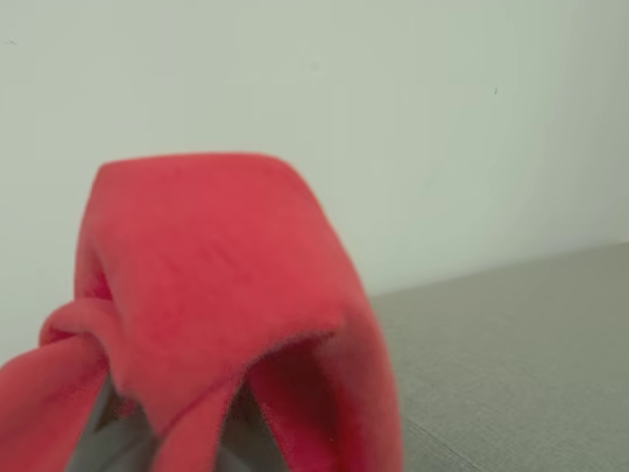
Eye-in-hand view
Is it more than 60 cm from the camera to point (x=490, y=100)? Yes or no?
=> yes
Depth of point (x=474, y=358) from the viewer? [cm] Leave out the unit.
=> 60.6
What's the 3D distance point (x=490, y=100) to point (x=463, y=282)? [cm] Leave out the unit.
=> 24.5
